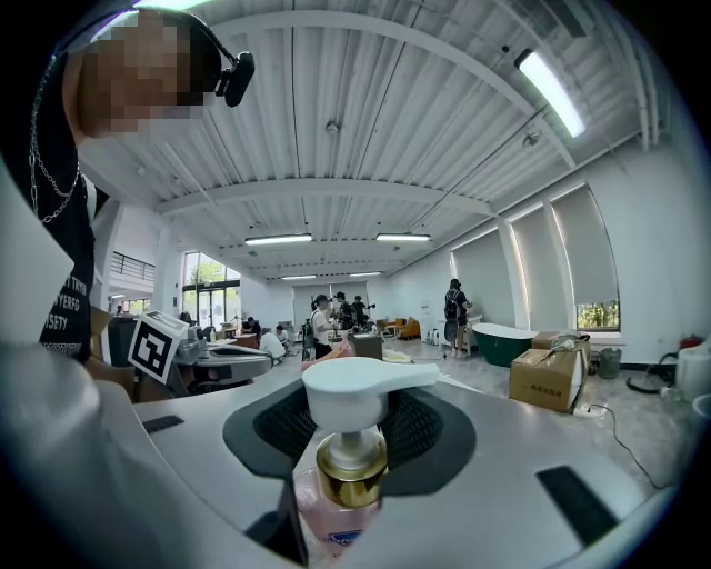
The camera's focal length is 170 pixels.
What distance is pixel (480, 228) from the camera at?
[A] 3.21m [B] 6.32m
A
Along the viewing direction, how far away is pixel (461, 319)?
[A] 3.10m [B] 1.56m [C] 0.78m
A
Depth estimate for pixel (439, 149), please.
[A] 0.16m [B] 0.72m [C] 1.51m [D] 0.34m
C
What's the distance to pixel (409, 193) from the camera position?
[A] 1.51m [B] 2.19m
B
Please estimate how far pixel (361, 198) lies from pixel (370, 268).
[A] 2.86m [B] 5.39m [C] 1.52m
A
How far away from the viewer does pixel (370, 268) sit?
[A] 5.14m [B] 1.28m [C] 2.57m [D] 10.28m
A
